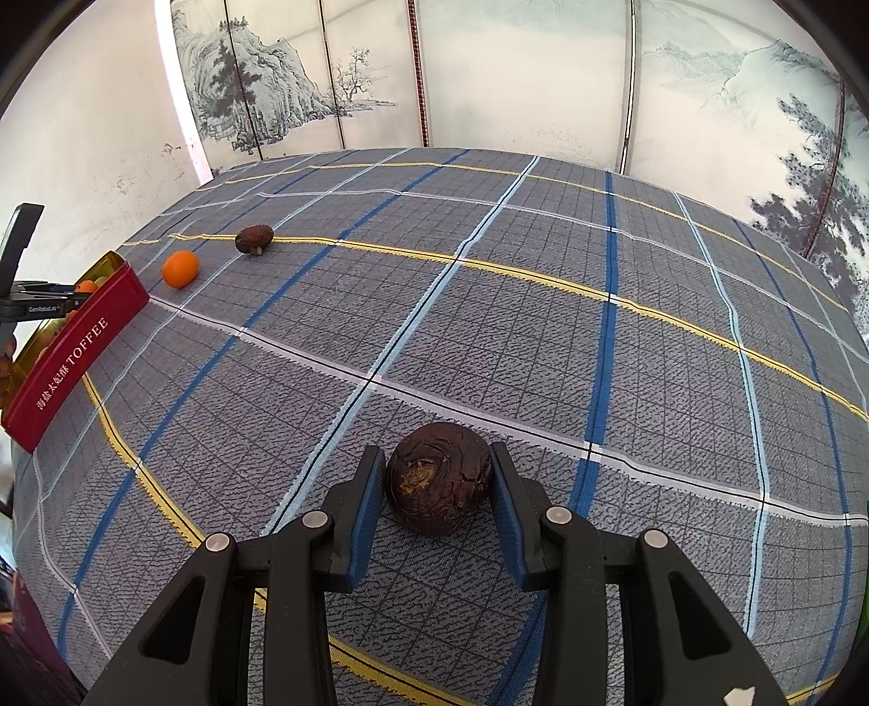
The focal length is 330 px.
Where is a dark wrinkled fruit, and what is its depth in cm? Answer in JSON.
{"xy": [439, 478], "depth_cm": 9.7}
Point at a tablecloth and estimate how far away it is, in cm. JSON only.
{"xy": [543, 326], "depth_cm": 17.2}
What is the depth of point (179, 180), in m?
1.23
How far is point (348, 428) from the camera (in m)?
0.14
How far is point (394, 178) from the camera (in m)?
0.35
